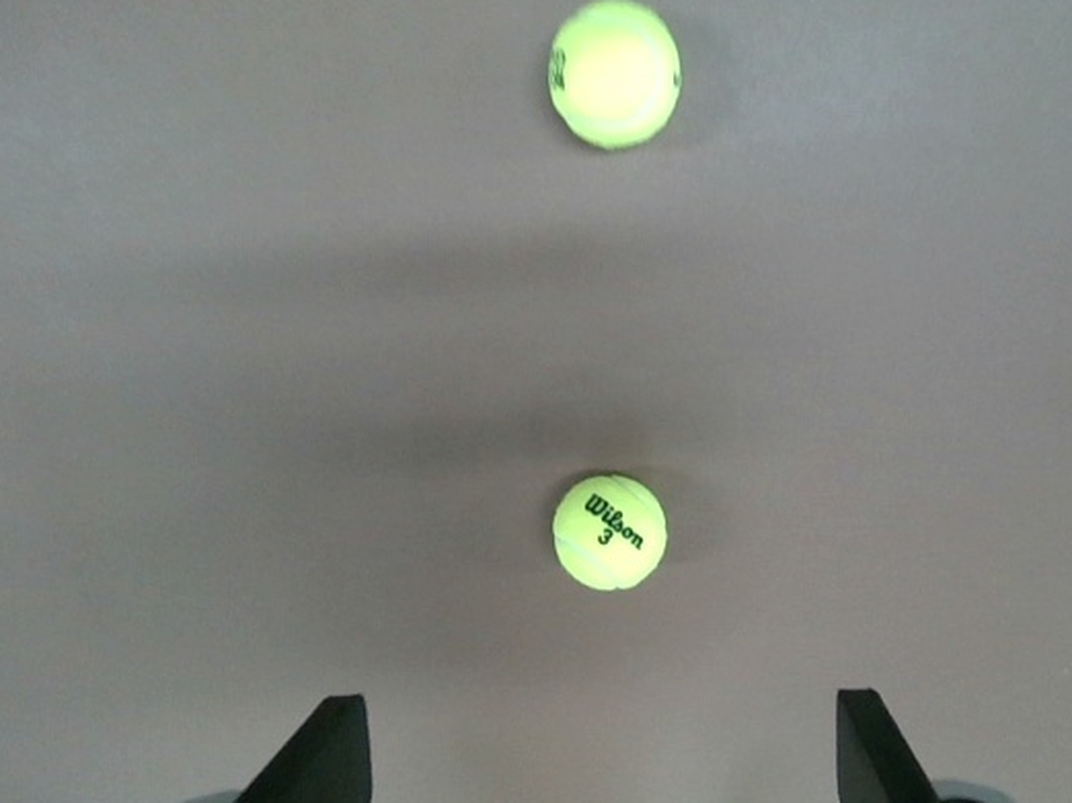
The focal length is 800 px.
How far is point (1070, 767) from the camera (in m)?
0.572
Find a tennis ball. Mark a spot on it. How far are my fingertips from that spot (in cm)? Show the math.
Where the fingertips would meet: pixel (603, 705), depth ≈ 16.4 cm
Tennis ball: pixel (617, 79), depth ≈ 37.7 cm
Forward = object depth - fingertip depth = 37.7 - 16.4 = 21.3 cm
Right of the fingertips ≈ -0.8 cm
Down from the fingertips ≈ -22.0 cm
Total distance = sqrt(forward^2 + right^2 + down^2) = sqrt(21.3^2 + (-0.8)^2 + (-22.0)^2) = 30.6 cm
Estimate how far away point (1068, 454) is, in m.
0.496
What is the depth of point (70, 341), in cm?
47.4
